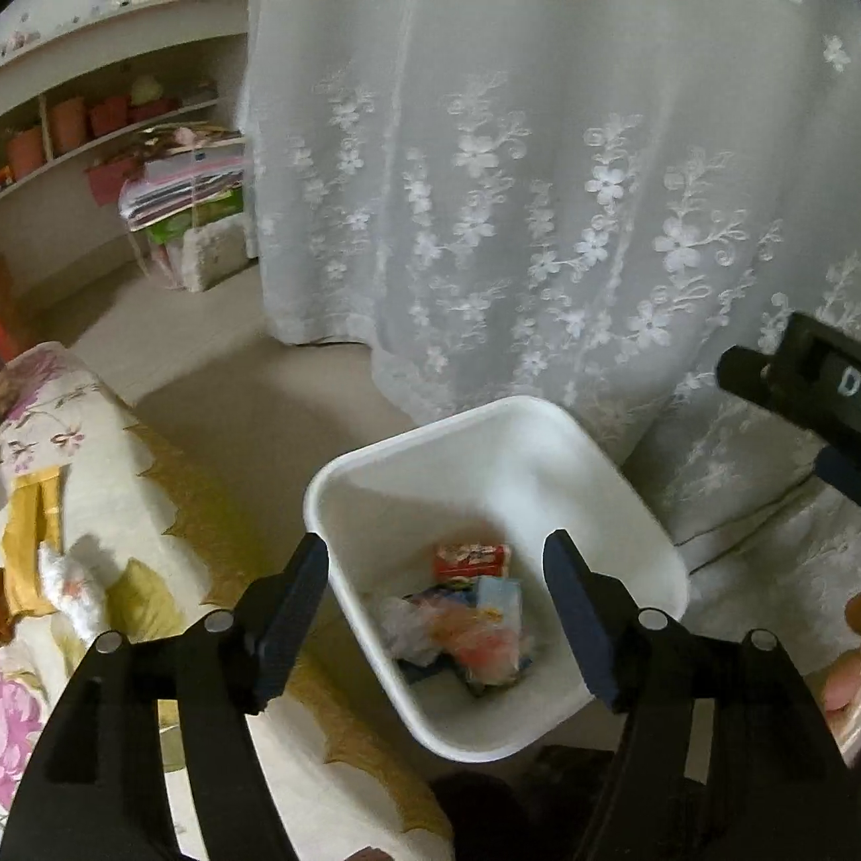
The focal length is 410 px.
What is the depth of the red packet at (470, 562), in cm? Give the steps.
Actual size ≈ 8.7 cm
Edges: (433, 566), (508, 558)
Size in the image = sqrt((508 - 433)^2 + (566 - 558)^2) = 75 px
Distance = focal length * actual size / size in the image = 410 * 8.7 / 75 = 47.6 cm
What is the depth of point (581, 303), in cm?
41.4
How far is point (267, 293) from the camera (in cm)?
63.0
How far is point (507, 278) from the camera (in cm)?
40.7
